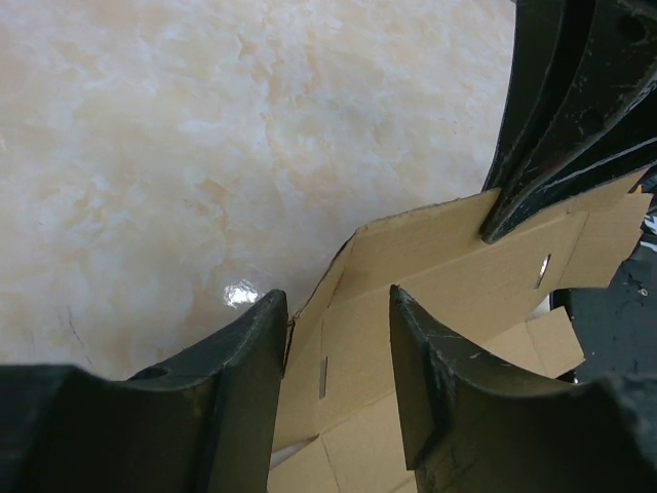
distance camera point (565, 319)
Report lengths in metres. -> ~0.312 metres
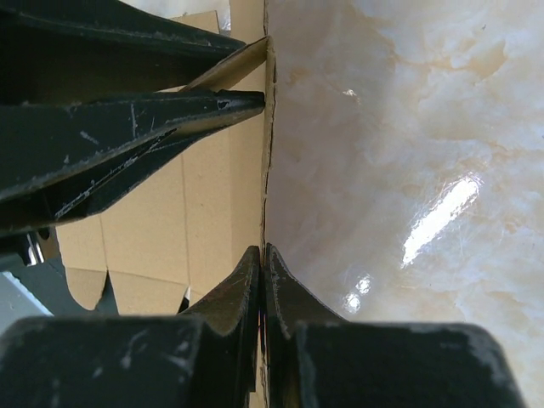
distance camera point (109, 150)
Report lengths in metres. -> ~0.078 metres
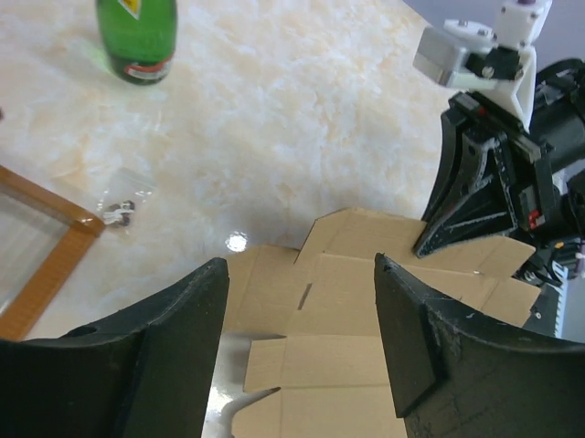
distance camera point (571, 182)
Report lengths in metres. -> ~0.439 metres
